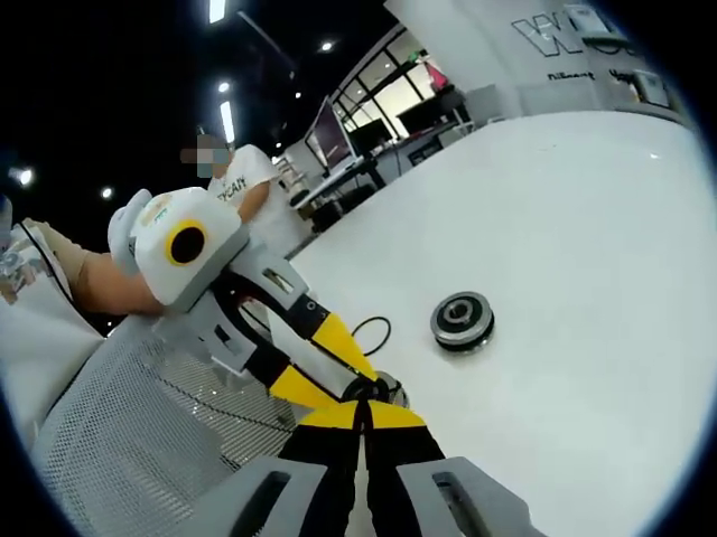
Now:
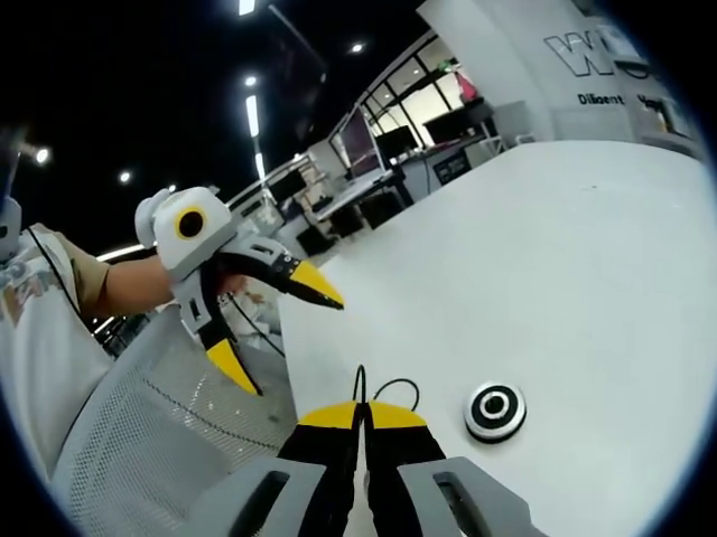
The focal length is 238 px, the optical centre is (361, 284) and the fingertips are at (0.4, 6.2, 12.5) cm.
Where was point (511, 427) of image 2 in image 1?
[478, 330]
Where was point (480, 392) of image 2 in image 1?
[444, 303]
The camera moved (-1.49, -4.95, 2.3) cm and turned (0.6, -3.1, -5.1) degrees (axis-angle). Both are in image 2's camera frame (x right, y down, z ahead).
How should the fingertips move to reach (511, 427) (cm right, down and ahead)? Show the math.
In image 1: (478, 330)
Lens distortion: too large to triangulate
Estimated depth: about 10.0 cm
Right of the camera: about 8.8 cm
Down from the camera: about 8.4 cm
Offset = (right, down, depth) - fingertips = (8.8, 8.4, 10.0) - (0.4, 6.2, 12.5) = (8.4, 2.2, -2.5) cm
Between the fingers? no
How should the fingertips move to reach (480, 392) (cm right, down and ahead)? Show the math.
In image 1: (444, 303)
Lens distortion: too large to triangulate
Estimated depth: about 13.2 cm
Right of the camera: about 7.9 cm
Down from the camera: about 7.2 cm
Offset = (right, down, depth) - fingertips = (7.9, 7.2, 13.2) - (0.4, 6.2, 12.5) = (7.5, 1.0, 0.7) cm
Between the fingers? no
